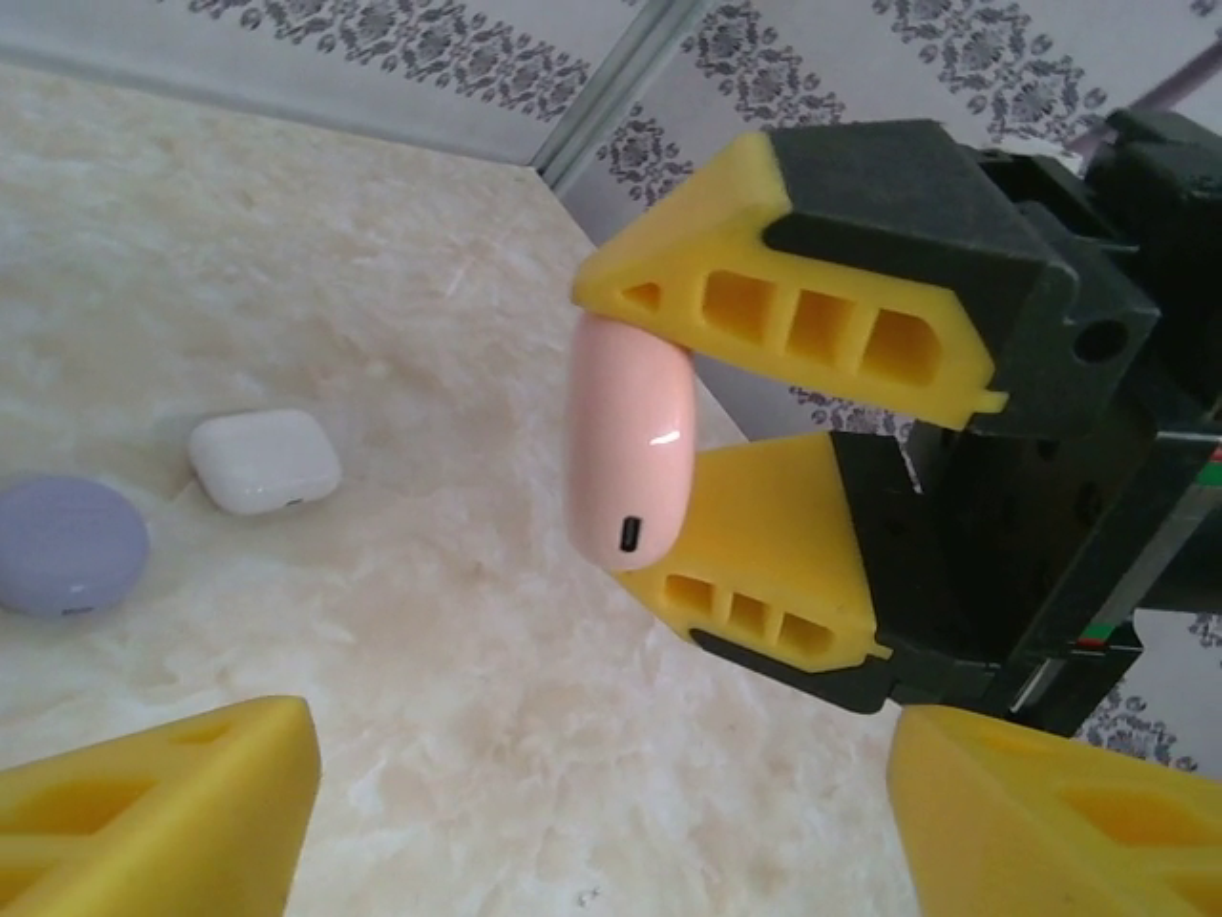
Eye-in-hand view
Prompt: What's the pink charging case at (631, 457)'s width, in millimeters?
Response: 20 millimeters.

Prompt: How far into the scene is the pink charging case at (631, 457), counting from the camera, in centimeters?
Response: 11.6 centimeters.

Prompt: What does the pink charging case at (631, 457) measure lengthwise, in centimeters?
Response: 4.0 centimeters.

